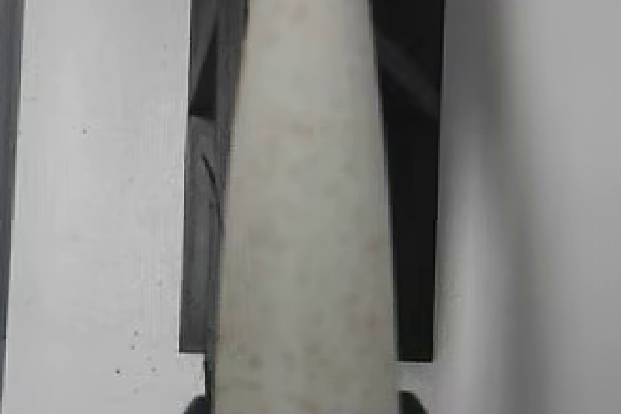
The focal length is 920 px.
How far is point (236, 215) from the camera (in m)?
0.095
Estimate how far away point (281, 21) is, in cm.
9.6
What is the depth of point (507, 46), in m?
0.286
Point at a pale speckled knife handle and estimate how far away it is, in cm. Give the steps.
Location: (305, 413)
Edge pixels: (221, 309), (392, 312)
Size in pixels = √((392 − 221)² + (312 − 309)²) = 171 px
Real size ≈ 1.7 cm
Distance = focal length × real size / size in pixels = 920 × 1.7 / 171 = 9.1 cm
